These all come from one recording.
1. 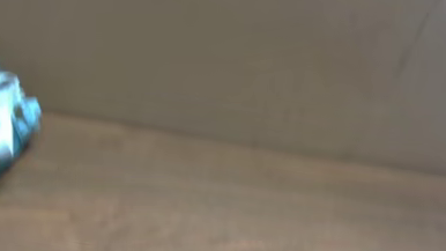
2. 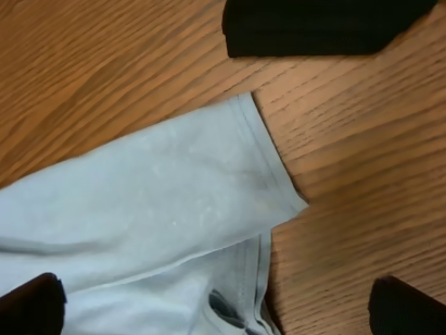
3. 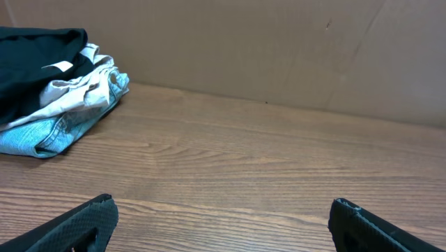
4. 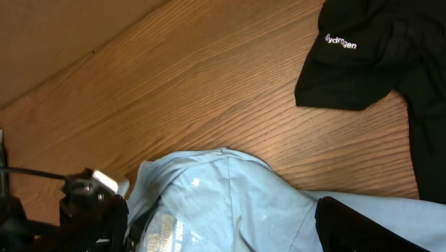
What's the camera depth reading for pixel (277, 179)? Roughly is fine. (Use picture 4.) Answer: Somewhere near 0.35 meters.
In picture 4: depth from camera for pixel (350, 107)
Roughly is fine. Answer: Estimated at 0.32 meters.
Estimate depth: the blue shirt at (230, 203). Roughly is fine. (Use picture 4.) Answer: I'd estimate 0.38 meters.
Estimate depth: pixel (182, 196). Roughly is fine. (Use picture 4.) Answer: About 0.41 meters.
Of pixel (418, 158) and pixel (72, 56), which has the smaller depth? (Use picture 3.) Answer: I'd say pixel (72, 56).
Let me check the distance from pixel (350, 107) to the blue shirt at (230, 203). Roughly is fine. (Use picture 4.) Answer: I get 0.24 meters.
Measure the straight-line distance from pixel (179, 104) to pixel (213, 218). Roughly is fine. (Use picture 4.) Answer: The distance is about 0.21 meters.
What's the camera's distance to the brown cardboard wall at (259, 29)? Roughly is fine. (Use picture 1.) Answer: 0.57 meters or so.
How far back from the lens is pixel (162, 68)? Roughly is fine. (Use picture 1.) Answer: I'd say 0.59 meters.
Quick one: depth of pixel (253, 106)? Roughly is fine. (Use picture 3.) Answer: Around 0.60 meters.
